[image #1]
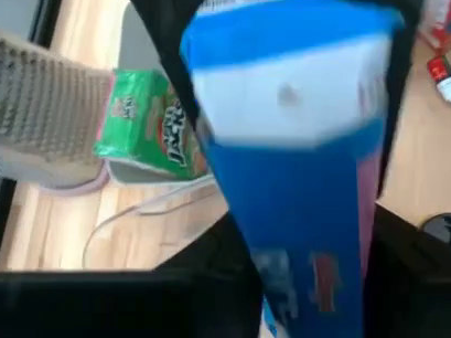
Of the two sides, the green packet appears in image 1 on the left.
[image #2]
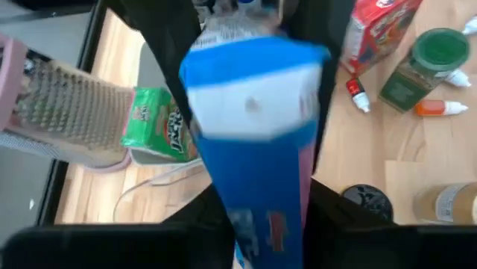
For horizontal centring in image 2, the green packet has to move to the right.
